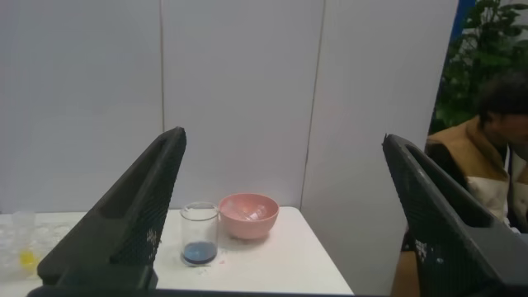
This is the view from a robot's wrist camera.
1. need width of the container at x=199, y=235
2.8 in
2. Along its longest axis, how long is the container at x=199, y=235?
5.1 in
